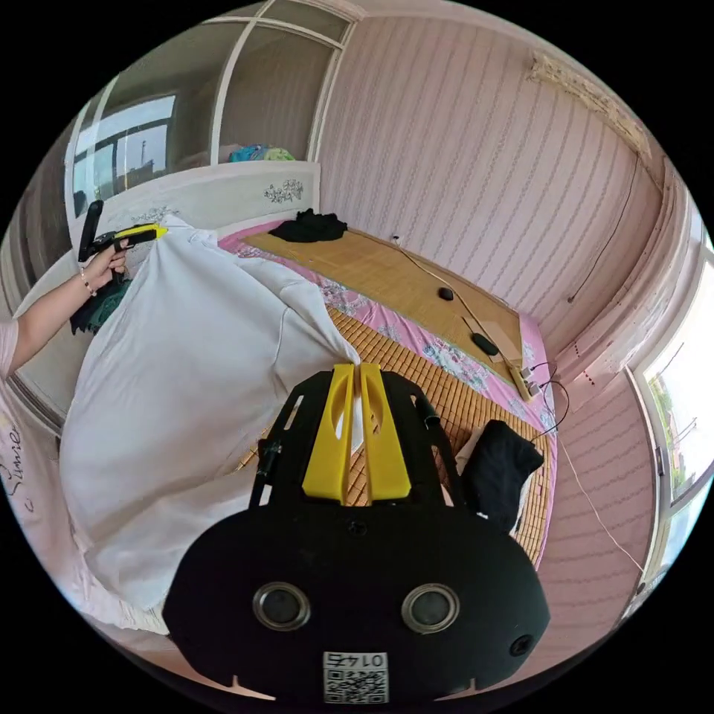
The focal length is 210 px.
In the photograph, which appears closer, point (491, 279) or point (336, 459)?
point (336, 459)

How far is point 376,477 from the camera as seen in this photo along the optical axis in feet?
0.201

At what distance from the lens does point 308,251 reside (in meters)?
1.224

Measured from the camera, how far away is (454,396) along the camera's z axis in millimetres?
711

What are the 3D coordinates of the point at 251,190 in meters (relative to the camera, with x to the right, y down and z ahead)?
(-0.773, -1.240, 1.090)

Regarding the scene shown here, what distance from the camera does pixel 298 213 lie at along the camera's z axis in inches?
60.43

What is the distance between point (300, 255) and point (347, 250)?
34.9 centimetres

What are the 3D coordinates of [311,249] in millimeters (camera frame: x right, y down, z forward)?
(-314, -748, 1255)

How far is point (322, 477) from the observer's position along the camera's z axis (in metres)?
0.061

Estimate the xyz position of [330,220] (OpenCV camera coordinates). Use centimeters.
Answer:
(-23.7, -120.6, 153.7)

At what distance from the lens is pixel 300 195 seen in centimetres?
144.1

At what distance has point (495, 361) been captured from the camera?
90.4cm

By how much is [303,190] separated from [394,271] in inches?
46.63

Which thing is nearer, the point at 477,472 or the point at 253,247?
the point at 477,472

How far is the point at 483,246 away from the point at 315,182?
1.563 meters

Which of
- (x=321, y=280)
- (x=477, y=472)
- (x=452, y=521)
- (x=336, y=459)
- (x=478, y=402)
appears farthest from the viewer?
(x=321, y=280)

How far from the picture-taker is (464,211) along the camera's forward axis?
1210 millimetres

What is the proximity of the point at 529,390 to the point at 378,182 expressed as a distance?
1.819m

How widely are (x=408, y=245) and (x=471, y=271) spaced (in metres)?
0.570

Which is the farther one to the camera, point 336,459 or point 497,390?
point 497,390

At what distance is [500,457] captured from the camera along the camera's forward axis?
0.475 m

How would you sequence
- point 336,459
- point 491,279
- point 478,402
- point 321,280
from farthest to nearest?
point 491,279, point 321,280, point 478,402, point 336,459

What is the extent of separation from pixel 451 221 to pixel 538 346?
1.131 meters
